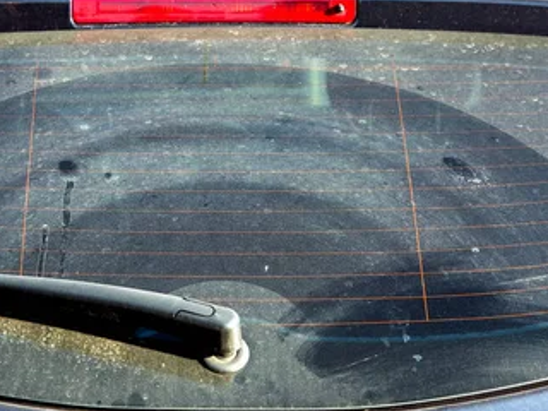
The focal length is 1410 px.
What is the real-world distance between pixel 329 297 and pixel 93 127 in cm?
44

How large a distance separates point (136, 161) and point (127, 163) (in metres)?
0.01

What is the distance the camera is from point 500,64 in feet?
7.09

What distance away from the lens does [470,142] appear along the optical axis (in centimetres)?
211

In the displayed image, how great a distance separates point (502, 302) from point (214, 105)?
20.0 inches

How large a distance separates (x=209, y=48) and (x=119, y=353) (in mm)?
513

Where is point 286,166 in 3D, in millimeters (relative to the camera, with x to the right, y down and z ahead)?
(19, -57, 2074)

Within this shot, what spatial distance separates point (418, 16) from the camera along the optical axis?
7.05 ft

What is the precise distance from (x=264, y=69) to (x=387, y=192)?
28 cm

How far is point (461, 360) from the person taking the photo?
192cm

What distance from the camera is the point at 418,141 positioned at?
209 cm

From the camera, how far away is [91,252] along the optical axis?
6.51 feet

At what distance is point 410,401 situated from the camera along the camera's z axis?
1863 millimetres

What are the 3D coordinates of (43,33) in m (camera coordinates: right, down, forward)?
(-0.35, -0.26, 2.14)

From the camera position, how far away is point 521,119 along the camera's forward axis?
2152mm

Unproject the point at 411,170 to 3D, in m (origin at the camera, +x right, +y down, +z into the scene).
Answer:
(0.20, -0.05, 2.05)

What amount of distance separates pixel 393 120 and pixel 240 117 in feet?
0.74

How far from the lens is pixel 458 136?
2.11 m
